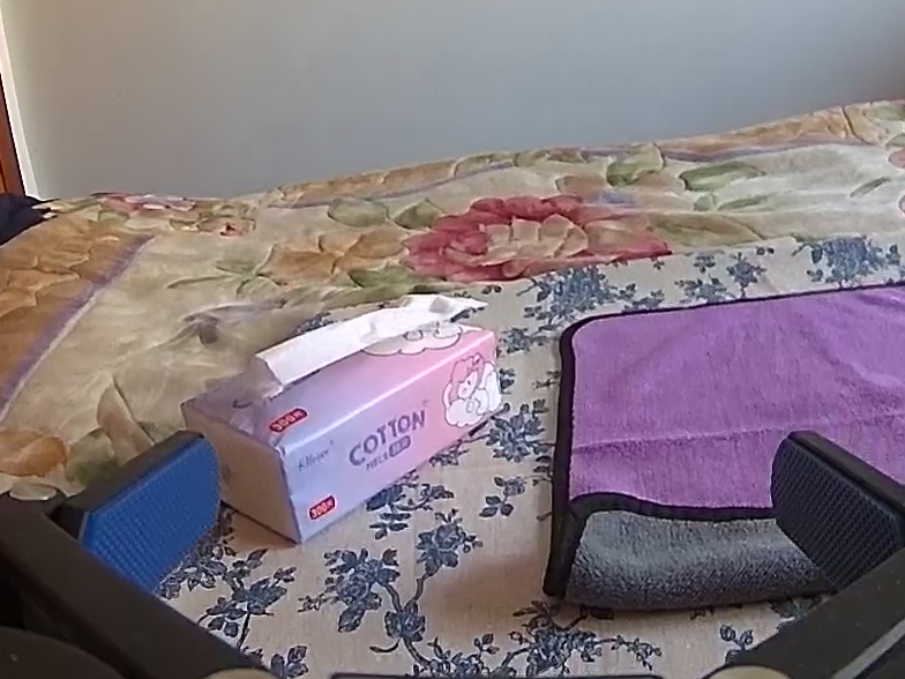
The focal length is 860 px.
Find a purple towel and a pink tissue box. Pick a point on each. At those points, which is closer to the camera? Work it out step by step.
Purple towel: pixel (681, 401), depth ≈ 48.1 cm
Pink tissue box: pixel (304, 453), depth ≈ 38.5 cm
Compare the depths: 38.5 < 48.1
Closer: pink tissue box
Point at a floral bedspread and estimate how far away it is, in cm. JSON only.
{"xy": [73, 349], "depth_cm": 66.4}
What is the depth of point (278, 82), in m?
1.859
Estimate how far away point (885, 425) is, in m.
0.418
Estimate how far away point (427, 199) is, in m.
1.034
